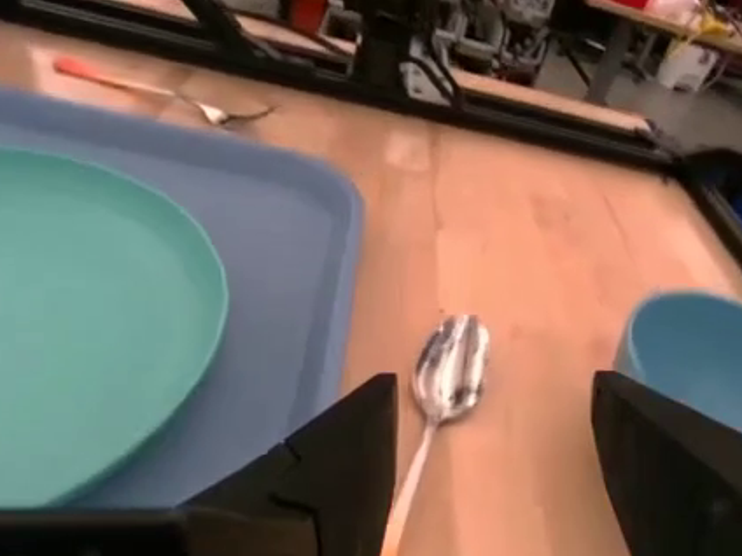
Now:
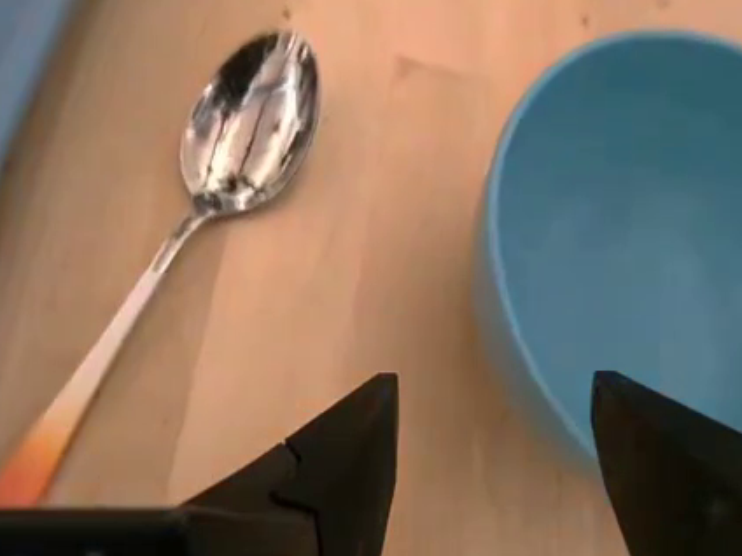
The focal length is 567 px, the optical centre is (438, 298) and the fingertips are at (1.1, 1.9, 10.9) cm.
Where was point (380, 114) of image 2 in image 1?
[506, 359]
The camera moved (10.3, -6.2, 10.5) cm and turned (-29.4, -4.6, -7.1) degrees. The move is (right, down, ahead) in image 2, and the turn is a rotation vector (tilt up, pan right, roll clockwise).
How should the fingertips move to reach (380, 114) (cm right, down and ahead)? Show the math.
In image 1: (506, 359)
Lens distortion: small
With the camera's turn undone = (506, 359) rotated by (29.4, 4.6, 7.1) degrees = (572, 66)
Disparity in x = 572 - 380 = 192 px
Pixels from centre = 572 - 438 = 134 px
Depth = (focal length · move right - pixels from centre · move ahead) / disparity = (567 · 10.3 - 134 · 10.5) / 192 = (5840.1 - 1407) / 192 = 4433.1 / 192 = 23.1 cm
Right of the camera = (x - centre x) · depth / focal length = (380 - 438) · 23.1 / 567 = -2.4 cm
Down from the camera = (y - centre y) · depth / focal length = (114 - 298) · 23.1 / 567 = -7.5 cm
From the fingertips = (right, down, depth) - fingertips = (-2.4, -7.5, 23.1) - (1.1, 1.9, 10.9) = (-3.5, -9.4, 12.2) cm
Would the fingertips close on that exact spot? no
